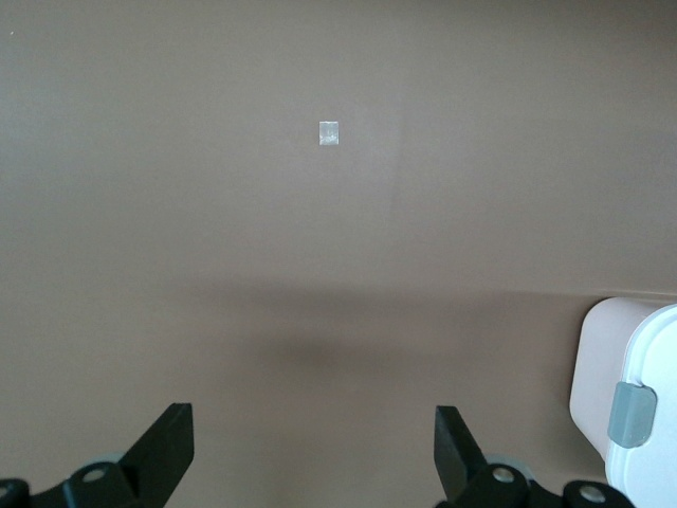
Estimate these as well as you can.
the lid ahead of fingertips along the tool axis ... 23.3 cm.
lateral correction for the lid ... 31.1 cm to the right.
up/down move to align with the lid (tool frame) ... 12.3 cm down.
